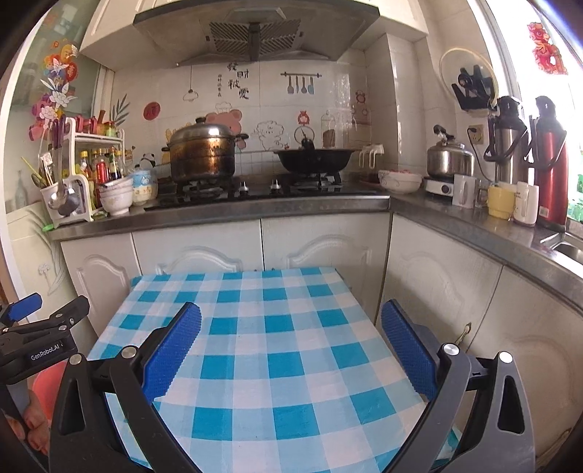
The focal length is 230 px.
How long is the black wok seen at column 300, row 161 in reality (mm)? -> 255 millimetres.
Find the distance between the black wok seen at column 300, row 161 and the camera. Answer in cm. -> 74.7 centimetres.
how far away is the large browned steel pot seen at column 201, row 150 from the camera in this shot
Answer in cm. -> 65.9 centimetres.
